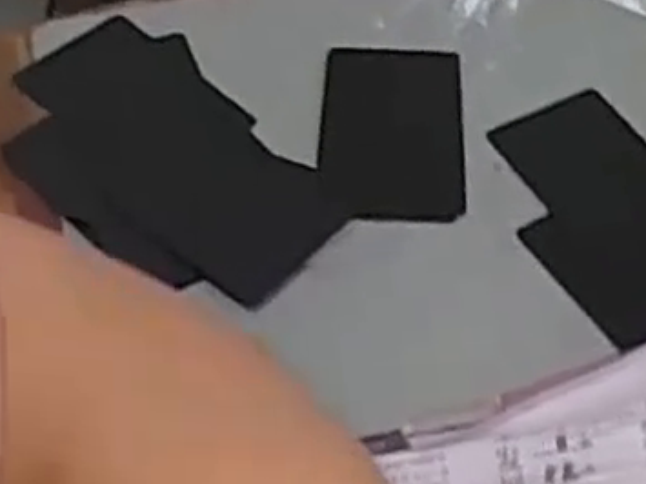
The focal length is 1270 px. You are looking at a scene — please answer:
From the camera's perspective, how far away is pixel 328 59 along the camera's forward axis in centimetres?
50.9

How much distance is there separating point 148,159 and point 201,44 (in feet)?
0.206

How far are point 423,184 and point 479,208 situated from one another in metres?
0.022

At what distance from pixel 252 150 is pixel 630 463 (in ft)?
0.619

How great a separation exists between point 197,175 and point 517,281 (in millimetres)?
122

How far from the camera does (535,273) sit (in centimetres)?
44.8

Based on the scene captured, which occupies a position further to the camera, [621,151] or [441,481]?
[621,151]

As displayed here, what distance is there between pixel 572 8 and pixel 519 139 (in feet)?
0.235

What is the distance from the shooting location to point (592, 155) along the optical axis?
1.572 feet

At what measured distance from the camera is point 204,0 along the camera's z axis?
517mm

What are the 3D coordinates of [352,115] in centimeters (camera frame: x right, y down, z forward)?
(1.1, -4.9, 49.1)

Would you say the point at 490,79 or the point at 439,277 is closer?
the point at 439,277

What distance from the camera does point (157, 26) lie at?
514 millimetres

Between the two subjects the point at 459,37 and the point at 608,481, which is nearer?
the point at 608,481

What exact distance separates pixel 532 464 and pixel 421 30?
208mm

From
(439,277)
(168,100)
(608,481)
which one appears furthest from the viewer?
(168,100)

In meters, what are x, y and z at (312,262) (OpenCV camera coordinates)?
(-0.004, 0.007, 0.447)

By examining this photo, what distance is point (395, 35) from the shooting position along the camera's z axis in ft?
1.680

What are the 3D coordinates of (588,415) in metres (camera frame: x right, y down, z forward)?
(0.081, 0.053, 0.382)

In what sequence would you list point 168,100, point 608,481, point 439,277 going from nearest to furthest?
point 608,481
point 439,277
point 168,100

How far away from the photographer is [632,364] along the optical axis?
39.9cm

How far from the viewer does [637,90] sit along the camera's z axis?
1.692 ft

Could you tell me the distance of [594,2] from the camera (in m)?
0.520
